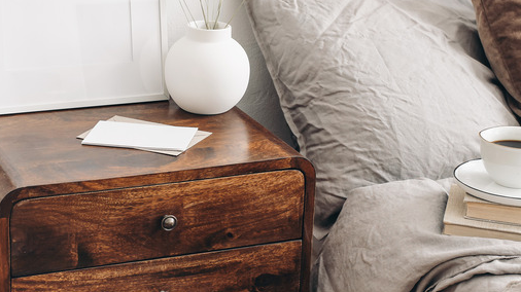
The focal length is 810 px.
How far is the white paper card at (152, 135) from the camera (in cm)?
128.3
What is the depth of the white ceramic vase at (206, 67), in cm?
136.1
